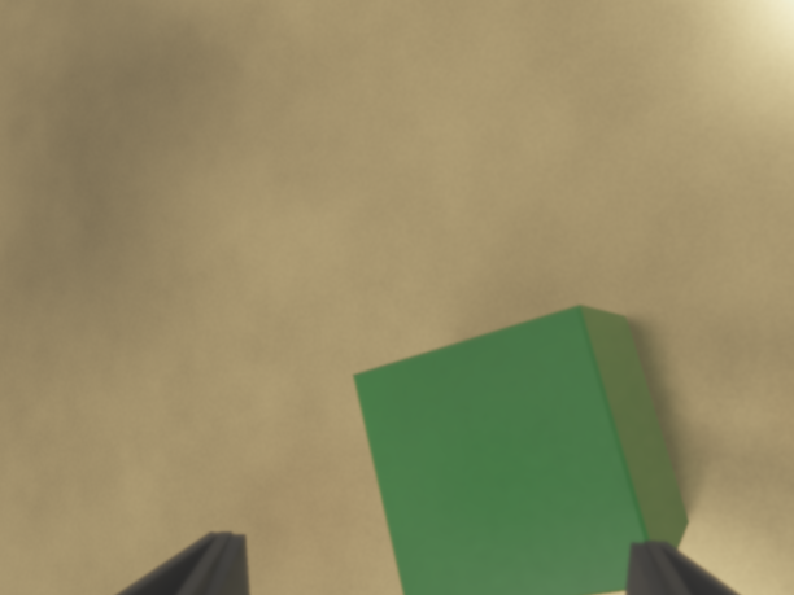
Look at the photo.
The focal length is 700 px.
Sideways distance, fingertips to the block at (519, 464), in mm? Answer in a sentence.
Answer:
For the fingers to line up with the block at (519, 464), the hand should shift 13 mm to the right.
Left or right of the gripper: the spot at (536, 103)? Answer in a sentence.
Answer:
From the hand's current position, the spot at (536, 103) is to the right.
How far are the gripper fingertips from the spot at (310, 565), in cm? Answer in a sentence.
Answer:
The gap from the gripper tips to the spot at (310, 565) is around 10.4 cm.
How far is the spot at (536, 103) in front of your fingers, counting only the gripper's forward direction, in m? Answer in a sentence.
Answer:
Counting only the direction the gripper points, the spot at (536, 103) is ahead of the jaw tips by 0.096 m.
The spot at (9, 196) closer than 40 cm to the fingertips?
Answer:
Yes
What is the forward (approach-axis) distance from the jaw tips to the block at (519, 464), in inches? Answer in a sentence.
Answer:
The fingertips would draw even with the block at (519, 464) after a forward move of 1.1 in.
